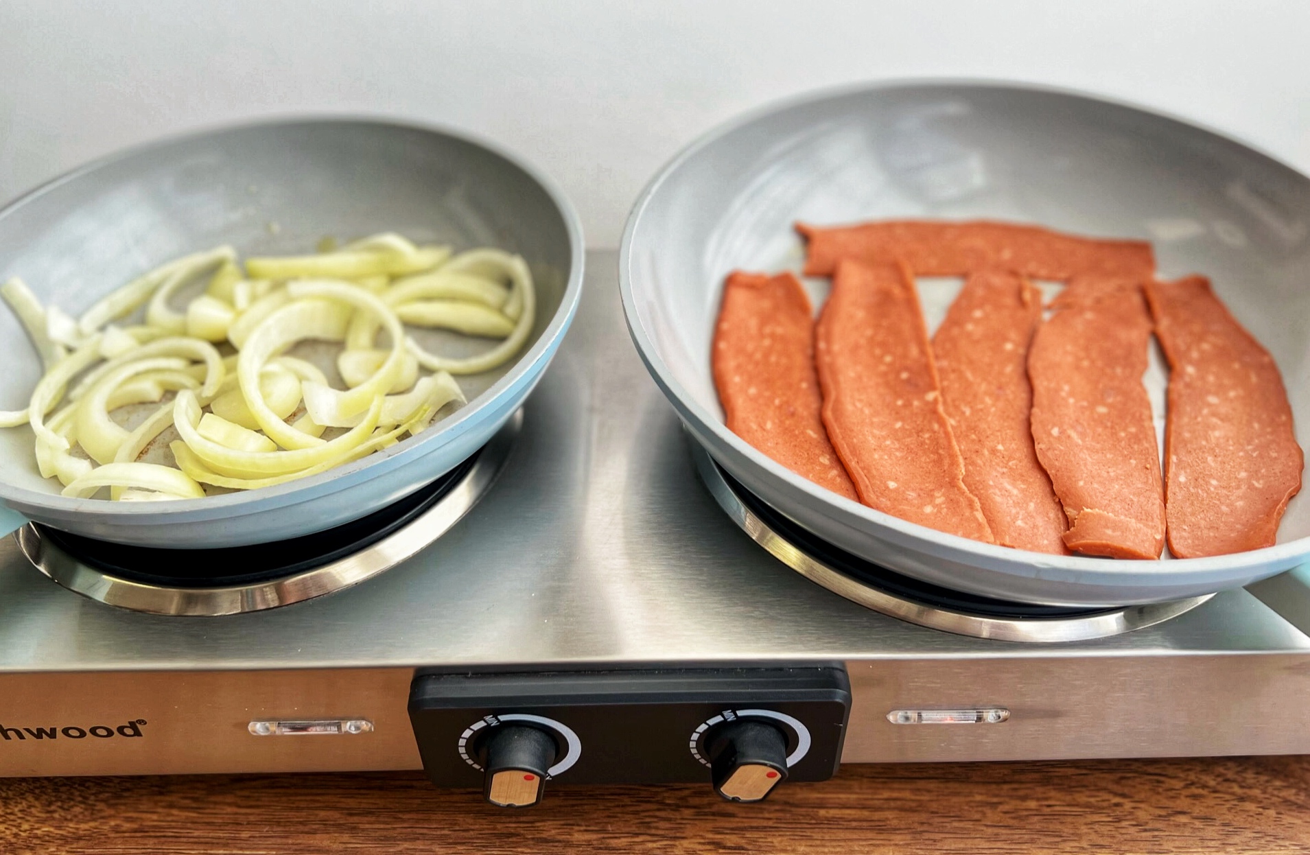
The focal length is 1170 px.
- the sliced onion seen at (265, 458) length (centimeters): 6.9
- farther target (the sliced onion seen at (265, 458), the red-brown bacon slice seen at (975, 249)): red-brown bacon slice
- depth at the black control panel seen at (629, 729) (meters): 0.405
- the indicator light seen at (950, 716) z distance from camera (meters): 0.421
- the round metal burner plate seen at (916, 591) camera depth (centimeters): 41.7
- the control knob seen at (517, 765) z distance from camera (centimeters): 39.5
